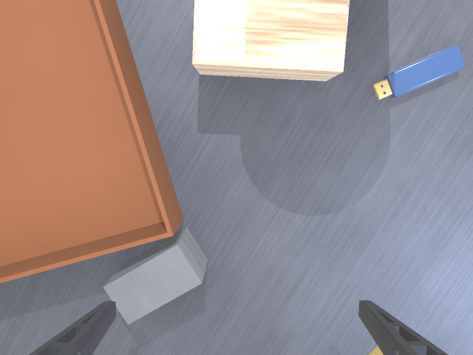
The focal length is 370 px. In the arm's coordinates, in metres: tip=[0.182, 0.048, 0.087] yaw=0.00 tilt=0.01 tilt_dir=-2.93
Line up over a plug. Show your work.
Plug: at (420, 73)
Going straight down, the gripper lands at: (238, 263)
Gap right in the picture ≈ 0.091 m
Gap up in the picture ≈ 0.100 m
Picture right, in the arm's axes = (cos(yaw), sin(yaw)) = (cos(0.00), sin(0.00)) = (1.000, 0.000)
Picture up, in the arm's axes = (-sin(yaw), cos(yaw)) = (0.000, 1.000)
Move = gap right × picture right + gap up × picture up = 0.091 × (1.000, 0.000) + 0.100 × (0.000, 1.000) = (0.091, 0.100) m
New position = tip + move = (0.182, 0.048) + (0.091, 0.100) = (0.273, 0.148) m
Length of the move = √(0.091² + 0.100²) = 0.135 m
Lined up to begin with (within 0.02 m)? 0.135 ≥ 0.02, so no
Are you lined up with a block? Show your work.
Block: at (157, 276)
Going straight down, the gripper lands at: (238, 263)
Gap right in the picture ≈ -0.037 m
Gap up in the picture ≈ 0.006 m (as if seen from straight overhead; perspective puts the point's pixel below the landing spot)
Picture right, in the arm's axes = (cos(yaw), sin(yaw)) = (cos(0.00), sin(0.00)) = (1.000, 0.000)
Picture up, in the arm's axes = (-sin(yaw), cos(yaw)) = (0.000, 1.000)
Move = gap right × picture right + gap up × picture up = -0.037 × (1.000, 0.000) + 0.006 × (0.000, 1.000) = (-0.037, 0.006) m
New position = tip + move = (0.182, 0.048) + (-0.037, 0.006) = (0.145, 0.054) m
Length of the move = √((-0.037)² + 0.006²) = 0.037 m
Lined up (within 0.02 m)? 0.037 ≥ 0.02, so no
